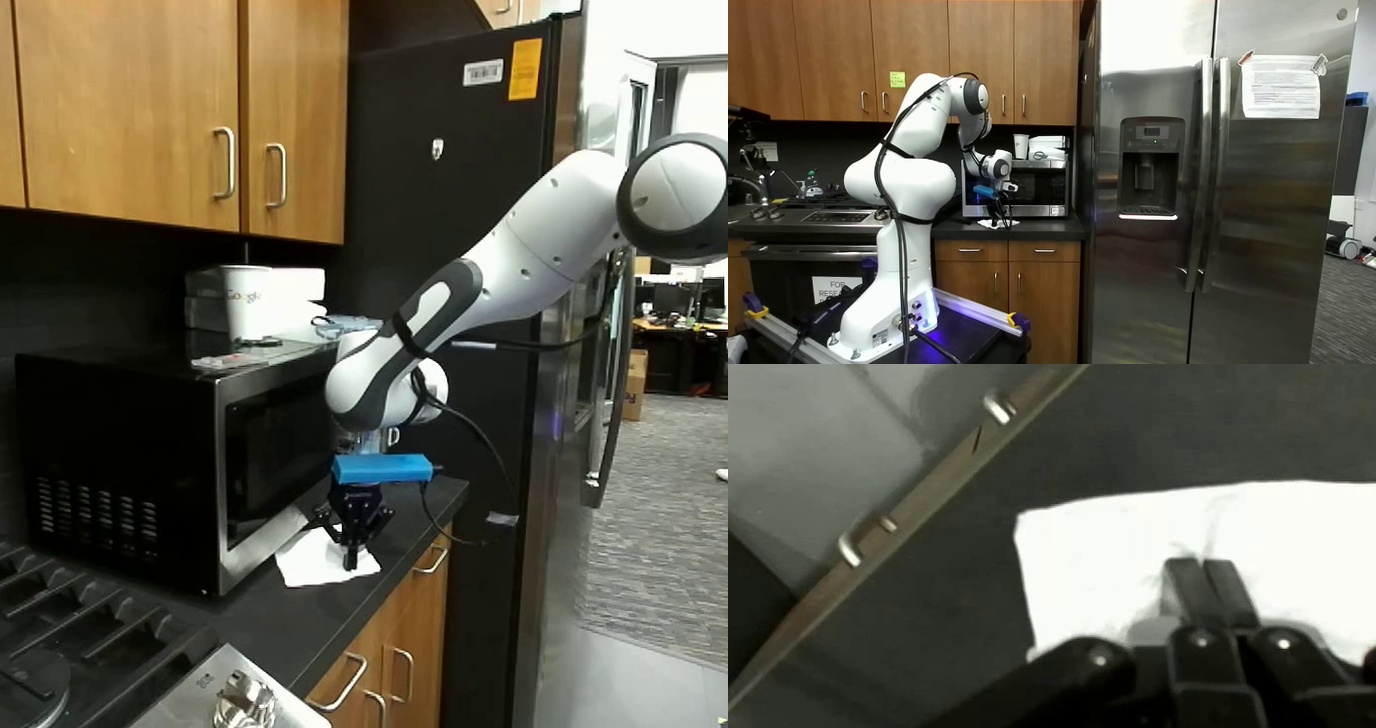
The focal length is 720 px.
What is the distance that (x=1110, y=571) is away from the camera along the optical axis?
17.0 cm

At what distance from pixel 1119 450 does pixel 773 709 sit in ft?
0.336

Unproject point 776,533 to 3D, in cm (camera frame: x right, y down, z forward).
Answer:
(-38.6, -1.8, 103.0)

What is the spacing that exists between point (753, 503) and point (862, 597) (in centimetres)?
92.7

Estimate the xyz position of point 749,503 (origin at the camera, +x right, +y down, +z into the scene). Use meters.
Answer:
(-0.419, -0.060, 1.015)

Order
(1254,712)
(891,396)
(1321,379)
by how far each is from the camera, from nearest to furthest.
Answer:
(1254,712) → (1321,379) → (891,396)

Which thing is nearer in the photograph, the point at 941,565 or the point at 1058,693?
the point at 1058,693

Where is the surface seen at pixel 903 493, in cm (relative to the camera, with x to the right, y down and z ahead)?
(-20.8, -7.4, 102.5)

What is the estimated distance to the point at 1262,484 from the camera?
167mm

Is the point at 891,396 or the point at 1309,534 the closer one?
the point at 1309,534

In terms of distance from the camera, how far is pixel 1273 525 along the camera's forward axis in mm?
169

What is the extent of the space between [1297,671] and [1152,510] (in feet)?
0.197

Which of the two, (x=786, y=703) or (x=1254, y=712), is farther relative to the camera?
(x=786, y=703)

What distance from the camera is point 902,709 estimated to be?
177 mm

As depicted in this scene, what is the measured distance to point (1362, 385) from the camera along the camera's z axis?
163 millimetres

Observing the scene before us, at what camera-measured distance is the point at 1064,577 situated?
0.170 m

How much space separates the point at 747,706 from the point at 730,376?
2.976 ft

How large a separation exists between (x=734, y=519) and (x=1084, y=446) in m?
0.967

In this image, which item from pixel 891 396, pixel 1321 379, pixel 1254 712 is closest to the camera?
pixel 1254 712

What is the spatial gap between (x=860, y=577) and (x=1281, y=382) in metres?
0.106

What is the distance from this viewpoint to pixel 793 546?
1037mm

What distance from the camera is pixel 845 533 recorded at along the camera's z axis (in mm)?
1032

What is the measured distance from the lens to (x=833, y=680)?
0.571 ft
